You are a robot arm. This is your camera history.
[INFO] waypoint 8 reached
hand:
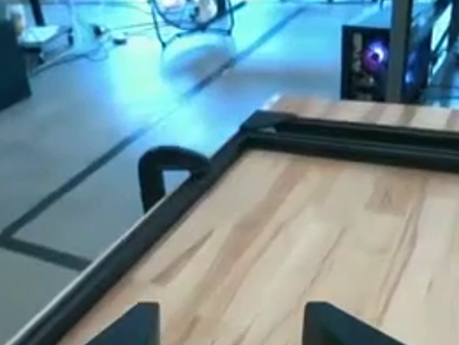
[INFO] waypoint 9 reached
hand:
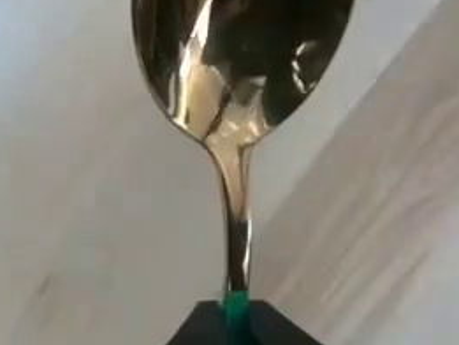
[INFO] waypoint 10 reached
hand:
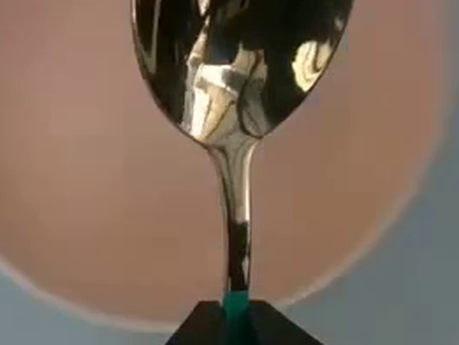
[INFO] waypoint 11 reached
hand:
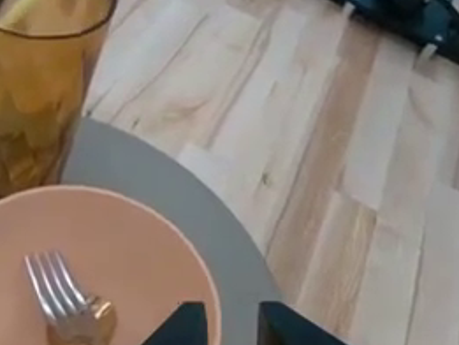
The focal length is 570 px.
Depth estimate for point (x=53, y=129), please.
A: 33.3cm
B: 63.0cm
A

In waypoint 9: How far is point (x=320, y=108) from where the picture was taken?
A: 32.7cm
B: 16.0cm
B

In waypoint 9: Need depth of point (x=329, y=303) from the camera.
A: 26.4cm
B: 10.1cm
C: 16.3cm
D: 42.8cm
C

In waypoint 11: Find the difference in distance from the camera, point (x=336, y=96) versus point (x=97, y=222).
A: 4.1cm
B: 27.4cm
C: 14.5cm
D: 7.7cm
B

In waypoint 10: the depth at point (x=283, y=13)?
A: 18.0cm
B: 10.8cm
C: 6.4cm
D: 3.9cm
B

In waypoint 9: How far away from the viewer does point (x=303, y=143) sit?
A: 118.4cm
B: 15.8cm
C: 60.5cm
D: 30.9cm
B

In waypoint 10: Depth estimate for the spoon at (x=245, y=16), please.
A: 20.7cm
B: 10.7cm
B

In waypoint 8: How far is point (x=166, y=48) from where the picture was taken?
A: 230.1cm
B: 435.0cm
B

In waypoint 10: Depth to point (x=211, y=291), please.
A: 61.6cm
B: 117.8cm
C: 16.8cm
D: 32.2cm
C

